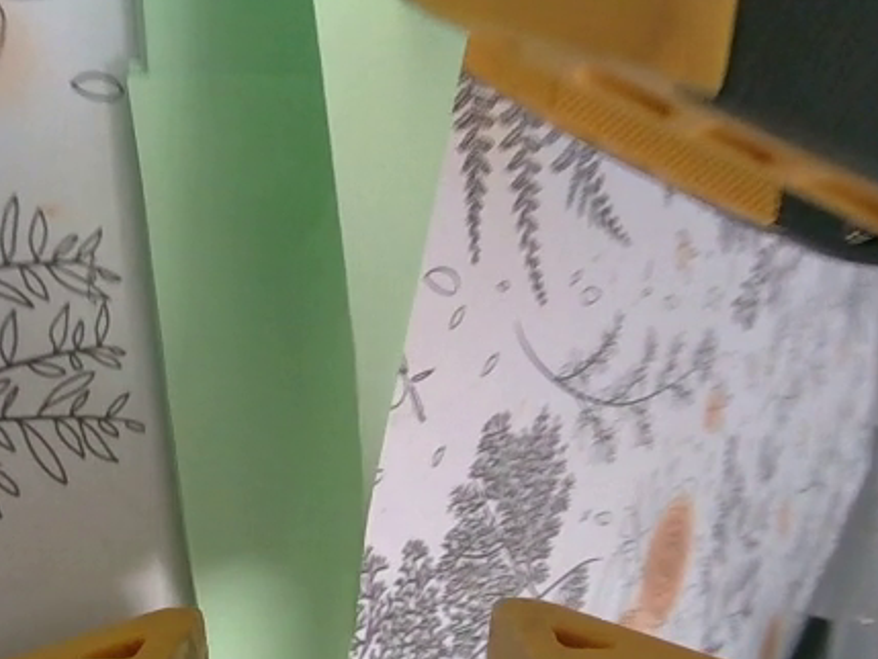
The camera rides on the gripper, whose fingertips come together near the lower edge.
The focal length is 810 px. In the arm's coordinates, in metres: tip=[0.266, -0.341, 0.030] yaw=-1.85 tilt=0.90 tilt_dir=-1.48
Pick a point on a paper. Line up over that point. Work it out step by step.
Paper: at (238, 260)
Going straight down, the gripper lands at: (257, 603)
Gap right in the image ~ -0.002 m
Gap up in the image ~ 0.044 m
Image right, in the arm's axes = (cos(yaw), sin(yaw)) = (cos(-1.85), sin(-1.85)) = (-0.276, -0.961)
Image up, in the arm's axes = (-sin(yaw), cos(yaw)) = (0.961, -0.276)
Move = gap right * image right + gap up * image up = -0.002 * (-0.276, -0.961) + 0.044 * (0.961, -0.276) = (0.043, -0.010) m
Goal = tip + move = (0.266, -0.341) + (0.043, -0.010) = (0.309, -0.351) m
Distance to move = sqrt(0.043**2 + (-0.010)**2) = 0.044 m
Already lined up (within 0.02 m)? 0.044 >= 0.02, so no
